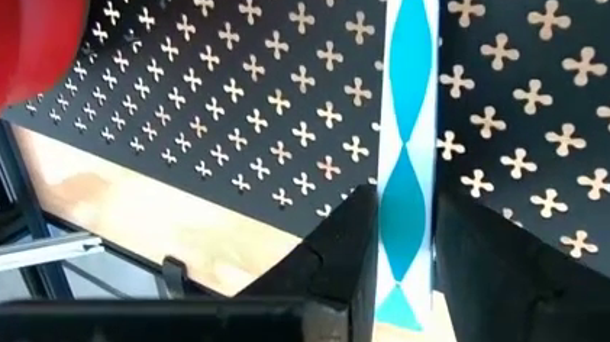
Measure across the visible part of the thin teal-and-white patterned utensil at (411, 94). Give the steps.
Physical size: about 1.1 cm
Edges: (384, 94), (436, 95)
Apparent size = sqrt((436 - 384)^2 + (95 - 94)^2) = 52 px
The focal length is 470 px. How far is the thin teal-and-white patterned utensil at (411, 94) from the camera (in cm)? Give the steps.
Depth = focal length * physical size / apparent size = 470 * 1.1 / 52 = 9.9 cm
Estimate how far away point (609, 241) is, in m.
0.098
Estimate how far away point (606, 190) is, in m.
0.094
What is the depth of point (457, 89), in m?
0.099
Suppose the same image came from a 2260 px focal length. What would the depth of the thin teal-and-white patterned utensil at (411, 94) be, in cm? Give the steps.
Depth = focal length * physical size / apparent size = 2260 * 1.1 / 52 = 47.8 cm
